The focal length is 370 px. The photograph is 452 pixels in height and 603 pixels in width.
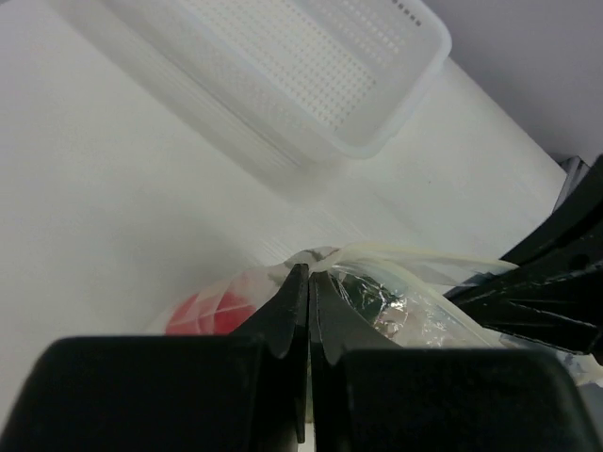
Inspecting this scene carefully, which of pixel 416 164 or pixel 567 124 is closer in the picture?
pixel 416 164

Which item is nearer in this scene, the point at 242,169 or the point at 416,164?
the point at 242,169

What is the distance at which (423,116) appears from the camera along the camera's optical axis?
561 millimetres

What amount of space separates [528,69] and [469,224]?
0.302m

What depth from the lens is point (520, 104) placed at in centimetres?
65.6

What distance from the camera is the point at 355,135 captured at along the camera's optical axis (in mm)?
502

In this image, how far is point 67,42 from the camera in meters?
0.402

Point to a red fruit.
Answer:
(209, 314)

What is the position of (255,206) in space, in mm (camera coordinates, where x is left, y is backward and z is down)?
(58, -424, -23)

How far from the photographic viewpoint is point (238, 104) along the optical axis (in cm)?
45.4

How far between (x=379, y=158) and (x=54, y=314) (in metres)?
0.412

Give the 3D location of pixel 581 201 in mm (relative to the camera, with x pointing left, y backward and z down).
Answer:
(-141, -186, -13)

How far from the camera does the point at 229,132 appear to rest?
43.9cm

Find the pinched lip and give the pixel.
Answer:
(317,258)

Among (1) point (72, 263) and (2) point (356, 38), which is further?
(2) point (356, 38)

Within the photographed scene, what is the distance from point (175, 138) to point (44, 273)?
0.615 feet

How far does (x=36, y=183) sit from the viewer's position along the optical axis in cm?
35.2

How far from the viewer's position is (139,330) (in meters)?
0.348

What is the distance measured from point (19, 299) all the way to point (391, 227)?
0.404 metres
